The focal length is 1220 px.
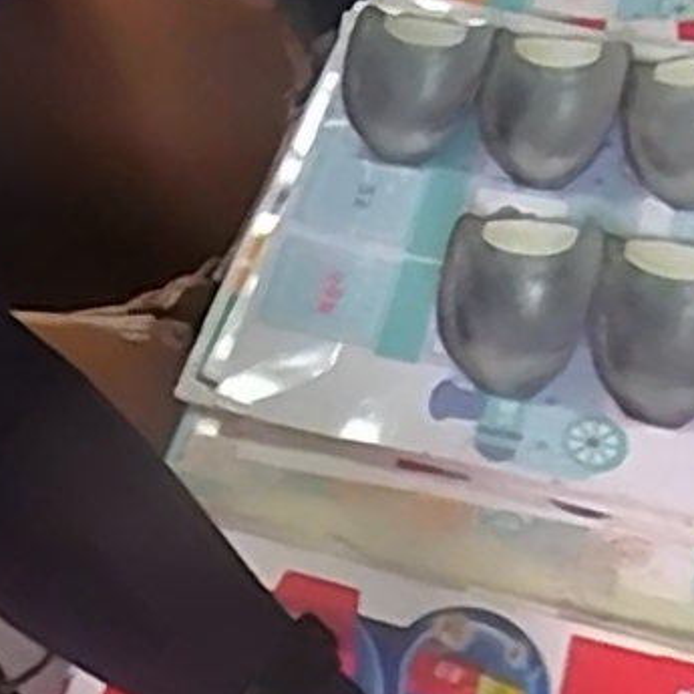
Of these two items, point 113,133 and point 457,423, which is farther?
point 113,133

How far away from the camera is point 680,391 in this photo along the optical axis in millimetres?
787

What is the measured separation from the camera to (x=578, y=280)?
83.5 cm

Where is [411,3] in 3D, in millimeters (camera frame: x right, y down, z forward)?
(54, -287, 1013)

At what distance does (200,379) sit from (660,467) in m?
0.306

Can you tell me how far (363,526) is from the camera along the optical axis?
766 mm

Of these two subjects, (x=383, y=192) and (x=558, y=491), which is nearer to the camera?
(x=558, y=491)

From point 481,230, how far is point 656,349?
0.152 metres

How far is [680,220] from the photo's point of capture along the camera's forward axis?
2.860 ft

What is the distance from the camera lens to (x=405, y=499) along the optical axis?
30.69 inches

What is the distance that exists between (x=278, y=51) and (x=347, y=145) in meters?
0.417

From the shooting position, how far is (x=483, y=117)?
91.8 cm

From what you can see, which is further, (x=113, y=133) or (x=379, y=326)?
(x=113, y=133)

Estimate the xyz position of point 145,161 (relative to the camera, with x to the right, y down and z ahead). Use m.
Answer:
(-0.241, -0.222, 1.452)

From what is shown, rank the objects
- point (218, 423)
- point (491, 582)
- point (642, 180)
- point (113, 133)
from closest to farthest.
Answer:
point (491, 582) < point (218, 423) < point (642, 180) < point (113, 133)

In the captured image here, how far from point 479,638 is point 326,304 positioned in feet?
0.866

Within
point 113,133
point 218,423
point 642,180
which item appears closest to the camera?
point 218,423

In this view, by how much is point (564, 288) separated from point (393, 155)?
174 mm

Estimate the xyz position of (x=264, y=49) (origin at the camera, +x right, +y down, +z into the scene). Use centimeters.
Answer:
(-9.0, -32.4, 131.9)

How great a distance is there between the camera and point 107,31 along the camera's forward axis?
1434mm

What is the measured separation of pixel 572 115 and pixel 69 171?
0.769 m

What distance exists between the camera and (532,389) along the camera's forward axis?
0.801 m

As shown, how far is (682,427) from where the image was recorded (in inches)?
30.67
